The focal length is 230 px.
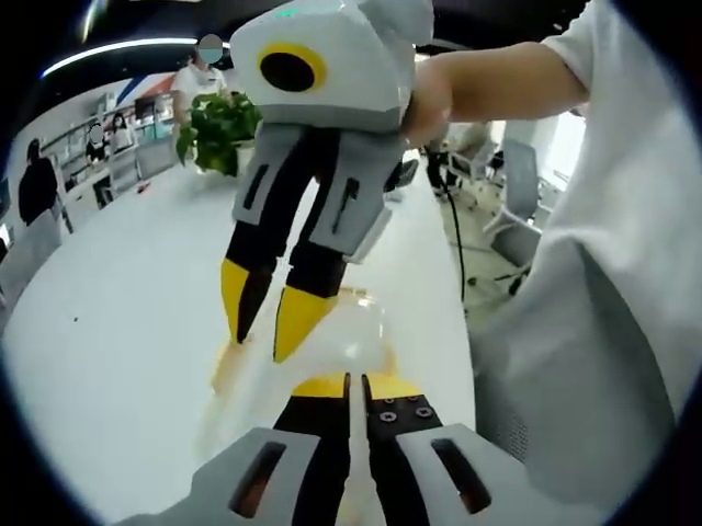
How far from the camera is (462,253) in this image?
69.43 inches

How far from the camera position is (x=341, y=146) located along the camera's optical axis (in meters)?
0.10

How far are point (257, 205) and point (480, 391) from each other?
278 mm

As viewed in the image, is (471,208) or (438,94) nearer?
(438,94)

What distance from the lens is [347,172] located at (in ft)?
0.34

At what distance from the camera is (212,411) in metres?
0.15

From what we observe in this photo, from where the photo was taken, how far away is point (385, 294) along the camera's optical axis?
302 millimetres

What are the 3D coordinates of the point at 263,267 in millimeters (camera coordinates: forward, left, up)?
(126, 53, -2)

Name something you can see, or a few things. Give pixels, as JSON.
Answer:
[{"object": "white table", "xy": [121, 318]}, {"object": "clear plastic food container", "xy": [329, 340]}]

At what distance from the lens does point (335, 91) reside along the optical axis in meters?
0.07

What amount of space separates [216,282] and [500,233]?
1211mm

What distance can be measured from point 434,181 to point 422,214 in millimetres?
2498

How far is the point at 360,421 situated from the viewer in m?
0.17

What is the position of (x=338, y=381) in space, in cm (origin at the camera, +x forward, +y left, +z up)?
(9.7, 0.9, -5.4)

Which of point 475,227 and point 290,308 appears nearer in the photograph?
point 290,308

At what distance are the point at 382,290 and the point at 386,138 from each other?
228 mm

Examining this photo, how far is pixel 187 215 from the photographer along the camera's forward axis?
0.43m

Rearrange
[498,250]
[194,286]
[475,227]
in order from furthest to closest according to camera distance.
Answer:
[475,227] > [498,250] > [194,286]
